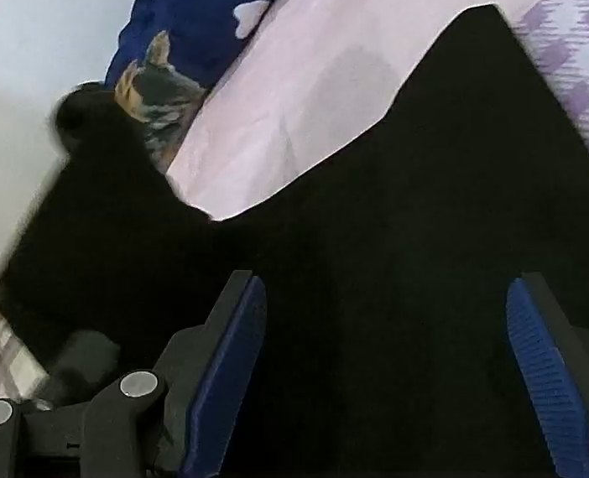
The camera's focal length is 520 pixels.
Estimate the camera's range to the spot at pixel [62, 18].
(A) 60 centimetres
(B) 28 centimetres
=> (A) 60 centimetres
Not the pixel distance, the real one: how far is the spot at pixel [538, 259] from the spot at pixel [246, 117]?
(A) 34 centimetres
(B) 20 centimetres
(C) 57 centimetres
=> (A) 34 centimetres
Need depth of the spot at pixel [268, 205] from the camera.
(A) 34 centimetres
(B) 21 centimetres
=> (A) 34 centimetres
